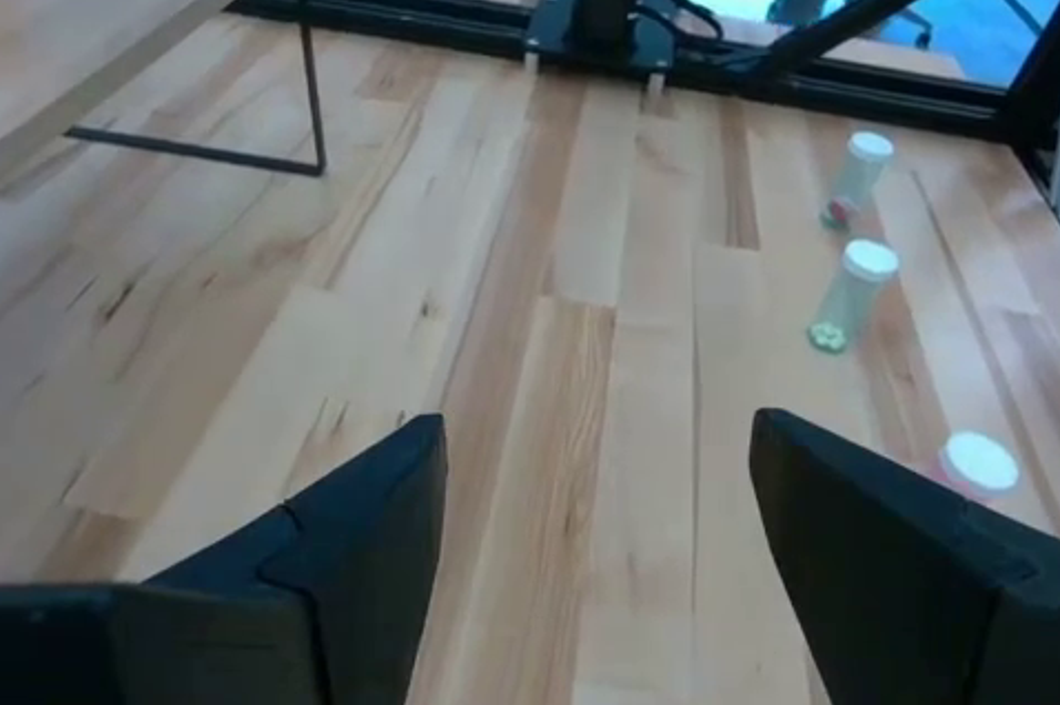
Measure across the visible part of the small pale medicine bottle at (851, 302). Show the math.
Actual span ≈ 6.6 cm
Edge pixels: (829, 351), (879, 242)
Span in the image = √((879 − 829)² + (351 − 242)²) = 120 px
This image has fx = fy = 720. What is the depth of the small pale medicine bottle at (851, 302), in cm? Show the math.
Depth = focal length × actual span ÷ span in the image = 720 × 6.6 ÷ 120 = 39.6 cm
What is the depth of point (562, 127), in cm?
55.1
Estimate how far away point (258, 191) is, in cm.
45.2
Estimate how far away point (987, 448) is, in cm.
28.2
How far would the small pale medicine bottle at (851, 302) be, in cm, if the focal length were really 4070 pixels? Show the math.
Depth = focal length × actual span ÷ span in the image = 4070 × 6.6 ÷ 120 = 223.8 cm
